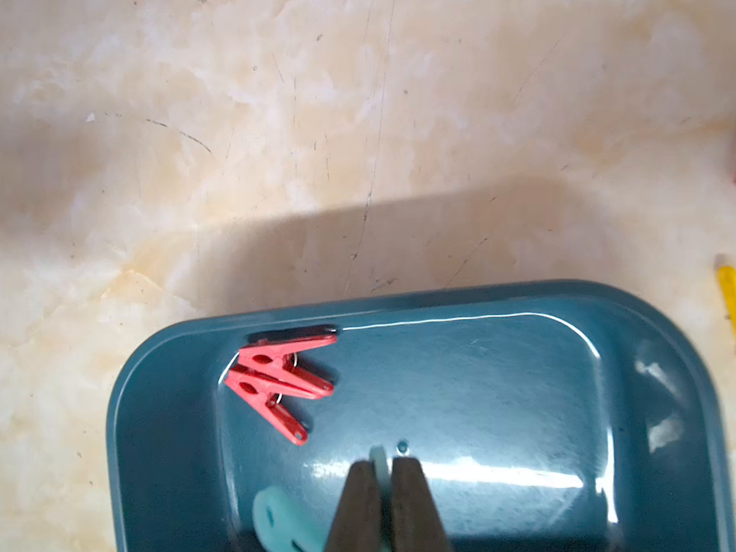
Find which of pixel column 356, row 483 and pixel column 108, row 299 lies farther from the camera.
Answer: pixel column 108, row 299
What distance is there between pixel column 356, row 483 and pixel column 179, row 251, in mm? Digits only.
Answer: 205
What distance is there between pixel column 533, row 159 and the teal clothespin at column 287, row 523, in mm? Digits only.
Answer: 236
